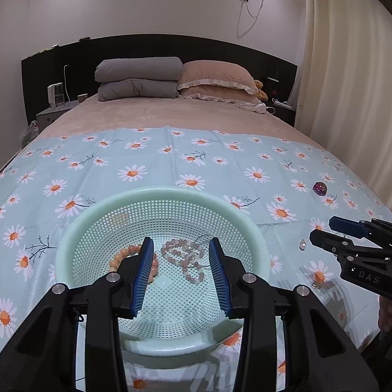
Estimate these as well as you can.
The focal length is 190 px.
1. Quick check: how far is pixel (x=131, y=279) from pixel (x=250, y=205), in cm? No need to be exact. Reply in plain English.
The estimated distance from pixel (x=250, y=205) to pixel (x=131, y=279) is 30 cm.
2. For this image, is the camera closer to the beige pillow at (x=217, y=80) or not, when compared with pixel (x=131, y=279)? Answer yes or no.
No
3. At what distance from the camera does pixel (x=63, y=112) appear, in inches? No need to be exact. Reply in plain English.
Pixel (x=63, y=112) has a depth from the camera of 43 in.
